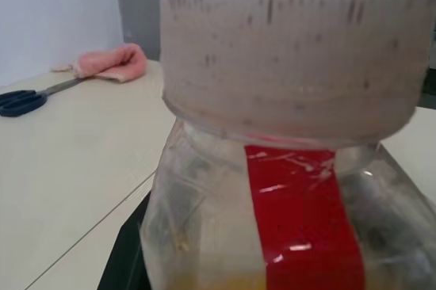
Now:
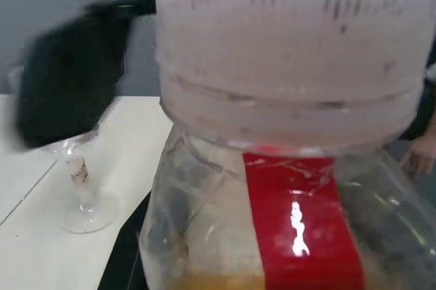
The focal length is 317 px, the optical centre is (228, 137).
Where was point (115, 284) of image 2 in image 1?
on the gripper
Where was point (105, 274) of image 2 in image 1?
on the gripper
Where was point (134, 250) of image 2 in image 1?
on the gripper
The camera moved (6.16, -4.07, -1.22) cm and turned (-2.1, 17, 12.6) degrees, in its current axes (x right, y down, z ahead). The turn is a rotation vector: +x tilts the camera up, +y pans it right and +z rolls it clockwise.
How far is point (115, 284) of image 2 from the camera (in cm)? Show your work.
Match in image 1: it moves with the camera, so can't triangulate
Depth by eye ≈ 5.8 cm
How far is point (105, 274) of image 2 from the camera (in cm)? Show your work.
Match in image 1: it moves with the camera, so can't triangulate
Depth by eye ≈ 5.9 cm
